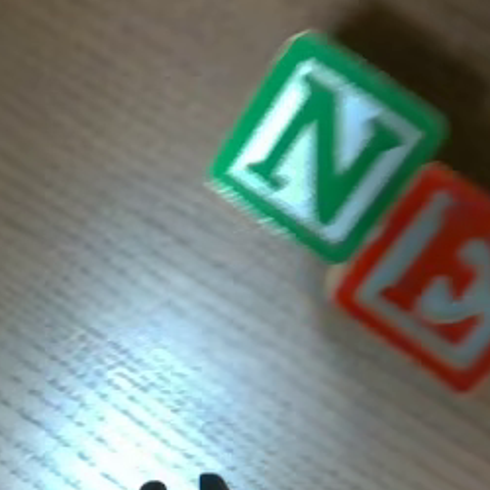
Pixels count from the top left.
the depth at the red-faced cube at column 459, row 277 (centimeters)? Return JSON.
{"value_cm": 10.5}
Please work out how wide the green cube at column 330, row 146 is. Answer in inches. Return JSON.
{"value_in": 1.1}
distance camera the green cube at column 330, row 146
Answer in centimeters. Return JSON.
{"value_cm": 10.7}
